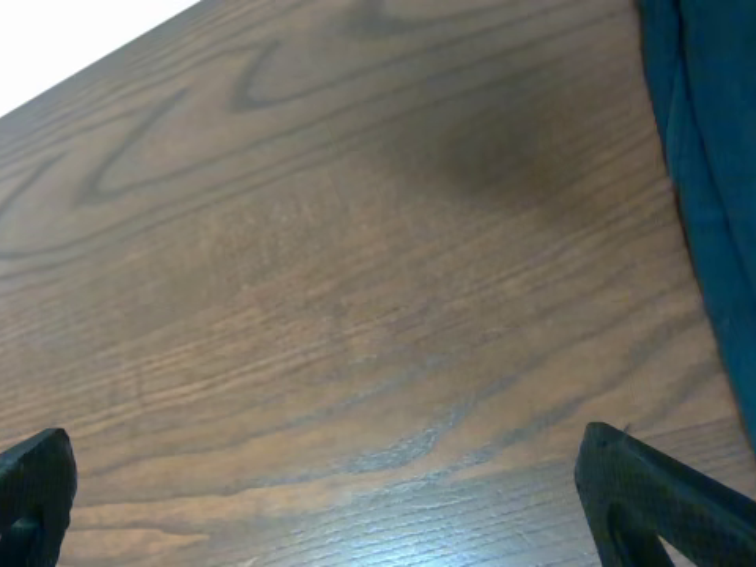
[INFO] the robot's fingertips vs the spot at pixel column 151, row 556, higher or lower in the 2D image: Higher
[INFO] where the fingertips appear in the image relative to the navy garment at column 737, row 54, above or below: Below
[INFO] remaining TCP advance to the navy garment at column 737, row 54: 185 millimeters
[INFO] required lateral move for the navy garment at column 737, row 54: Right
